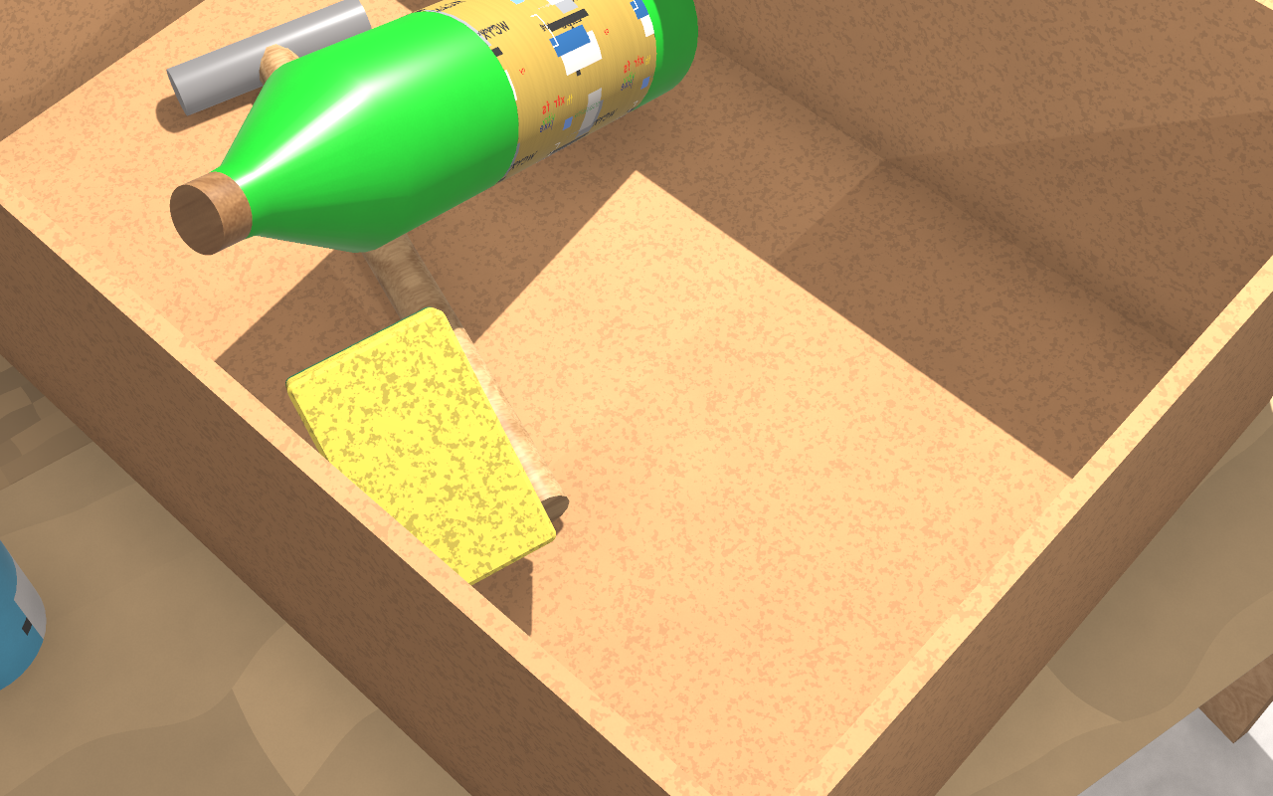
The sponge @ (425, 444) is at a depth of 716 millimetres.
Taking depth into account, the sponge @ (425, 444) and the point at (406, 324) are 51 millimetres apart.
From the viewpoint of this photo, the bottle @ (430, 116) is 724 millimetres away.
In camera coordinates, the point at (435, 12) has a depth of 770 millimetres.
